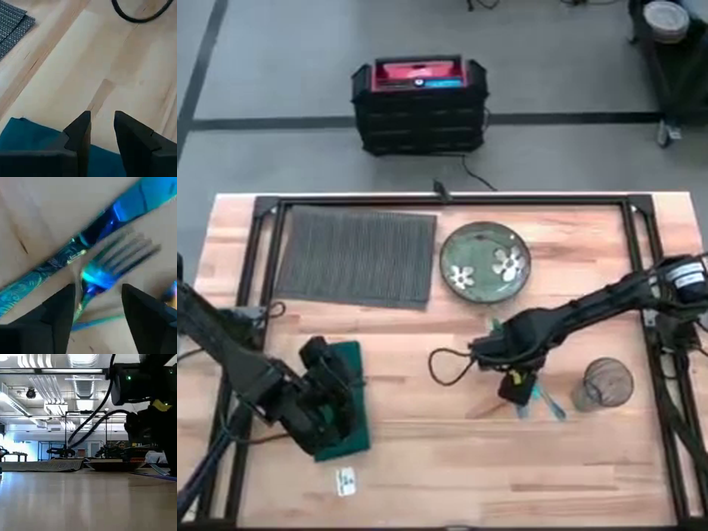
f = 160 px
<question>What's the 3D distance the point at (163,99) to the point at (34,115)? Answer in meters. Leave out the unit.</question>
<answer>0.175</answer>
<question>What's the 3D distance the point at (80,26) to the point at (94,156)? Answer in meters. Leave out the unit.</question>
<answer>0.200</answer>
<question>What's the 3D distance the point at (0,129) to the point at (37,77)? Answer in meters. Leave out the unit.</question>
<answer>0.084</answer>
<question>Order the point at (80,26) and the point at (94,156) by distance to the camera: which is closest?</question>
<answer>point at (94,156)</answer>
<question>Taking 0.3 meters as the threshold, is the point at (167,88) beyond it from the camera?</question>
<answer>No.</answer>
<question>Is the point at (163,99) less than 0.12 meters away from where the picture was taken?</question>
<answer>No.</answer>
